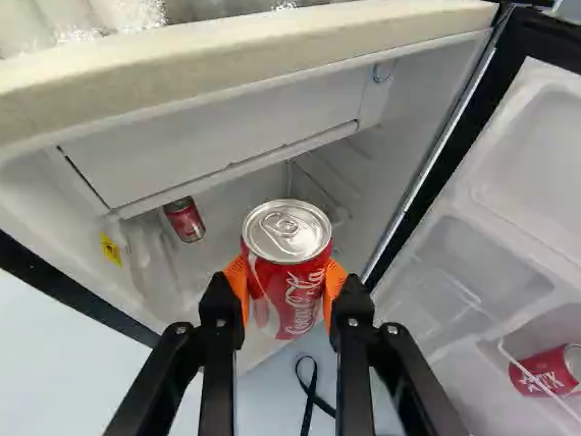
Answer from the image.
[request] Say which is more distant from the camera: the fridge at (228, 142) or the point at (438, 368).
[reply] The point at (438, 368).
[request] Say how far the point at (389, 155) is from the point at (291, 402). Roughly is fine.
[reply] 705 millimetres.
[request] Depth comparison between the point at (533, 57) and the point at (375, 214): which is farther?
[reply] The point at (375, 214).
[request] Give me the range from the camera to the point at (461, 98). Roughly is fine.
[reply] 296 millimetres.
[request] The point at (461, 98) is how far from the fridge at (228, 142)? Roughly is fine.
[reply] 280 millimetres.
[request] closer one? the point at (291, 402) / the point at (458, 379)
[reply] The point at (458, 379).
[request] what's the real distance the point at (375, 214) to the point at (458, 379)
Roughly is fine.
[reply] 336 millimetres.
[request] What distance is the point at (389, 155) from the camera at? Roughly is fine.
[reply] 408 millimetres.
